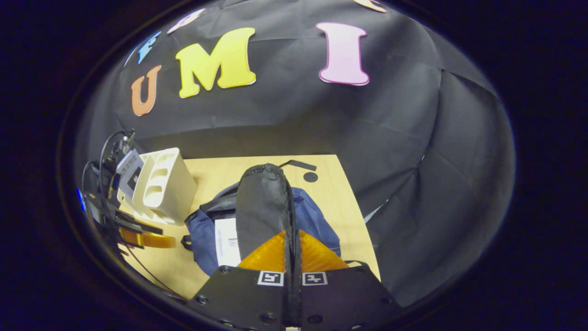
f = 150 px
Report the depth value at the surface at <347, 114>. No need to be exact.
50cm
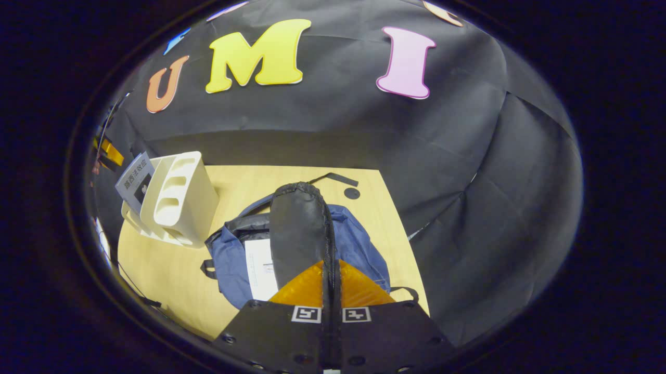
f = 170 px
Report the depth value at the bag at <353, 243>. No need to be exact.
41cm
